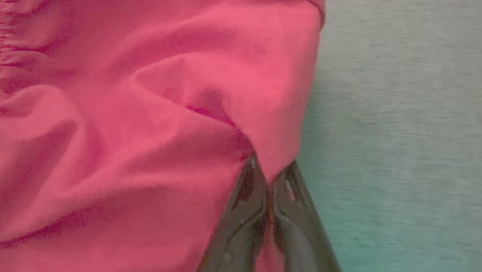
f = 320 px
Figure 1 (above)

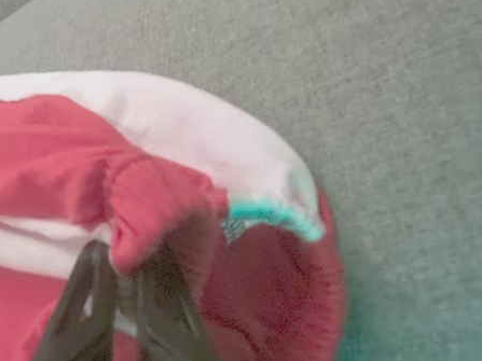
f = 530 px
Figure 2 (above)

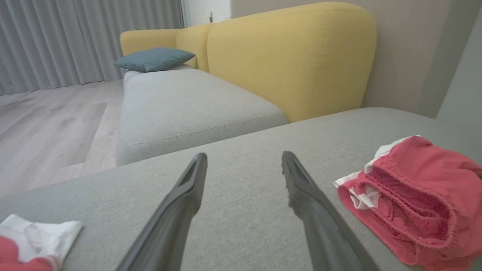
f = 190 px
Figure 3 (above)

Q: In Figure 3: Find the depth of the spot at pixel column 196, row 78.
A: around 1095 millimetres
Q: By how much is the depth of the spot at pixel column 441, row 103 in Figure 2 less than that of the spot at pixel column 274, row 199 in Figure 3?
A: 111 millimetres
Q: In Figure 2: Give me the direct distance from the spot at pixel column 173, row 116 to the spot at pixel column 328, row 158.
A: around 42 millimetres
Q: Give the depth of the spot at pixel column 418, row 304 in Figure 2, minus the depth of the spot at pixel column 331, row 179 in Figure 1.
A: -23 millimetres
